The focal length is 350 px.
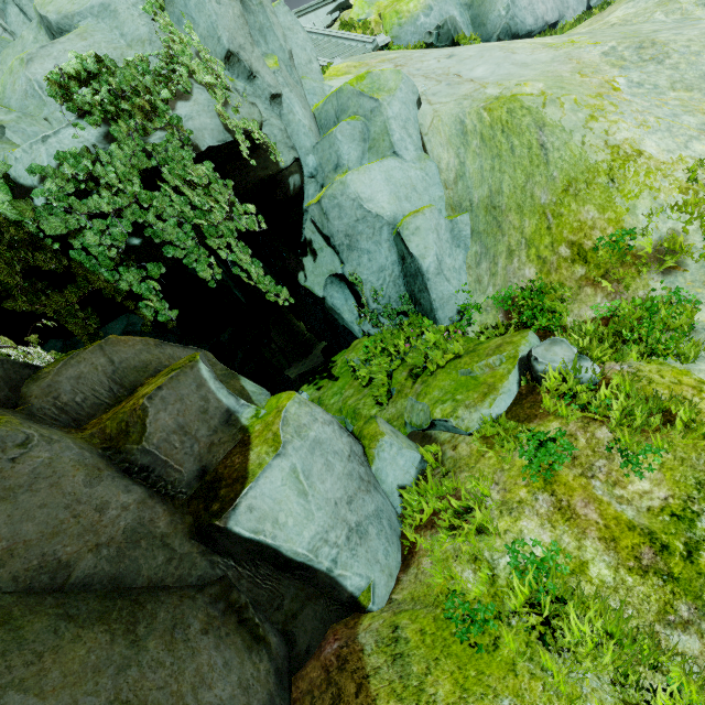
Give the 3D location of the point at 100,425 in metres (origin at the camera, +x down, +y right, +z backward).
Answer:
(0.73, -2.50, -3.51)

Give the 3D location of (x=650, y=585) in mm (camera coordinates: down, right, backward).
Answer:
(2254, 2883, -3410)

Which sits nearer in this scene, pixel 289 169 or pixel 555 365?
pixel 555 365

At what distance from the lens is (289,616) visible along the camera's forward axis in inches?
129

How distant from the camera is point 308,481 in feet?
12.1

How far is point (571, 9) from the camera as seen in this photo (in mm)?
15648

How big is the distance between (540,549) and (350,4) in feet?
87.3

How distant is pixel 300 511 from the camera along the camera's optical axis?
3539 mm

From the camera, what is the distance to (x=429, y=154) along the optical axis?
9.05 metres

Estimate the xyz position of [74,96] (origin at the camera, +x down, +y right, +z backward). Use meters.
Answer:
(-3.47, -3.77, -4.77)

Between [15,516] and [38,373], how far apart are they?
190cm

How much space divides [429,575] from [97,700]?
3.13 metres

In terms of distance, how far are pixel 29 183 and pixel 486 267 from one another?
8698mm

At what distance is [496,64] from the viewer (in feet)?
30.8

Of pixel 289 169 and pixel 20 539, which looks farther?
pixel 289 169

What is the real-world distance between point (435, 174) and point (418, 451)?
22.9 ft

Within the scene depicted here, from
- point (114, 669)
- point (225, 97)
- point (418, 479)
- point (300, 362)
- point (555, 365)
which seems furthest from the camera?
point (300, 362)

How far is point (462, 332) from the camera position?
29.4ft

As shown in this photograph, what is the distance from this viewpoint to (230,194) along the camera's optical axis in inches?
237

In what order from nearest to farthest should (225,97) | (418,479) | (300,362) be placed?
(418,479), (225,97), (300,362)

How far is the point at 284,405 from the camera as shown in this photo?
414 cm

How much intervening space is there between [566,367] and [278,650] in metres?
4.86

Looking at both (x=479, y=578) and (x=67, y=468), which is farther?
(x=479, y=578)
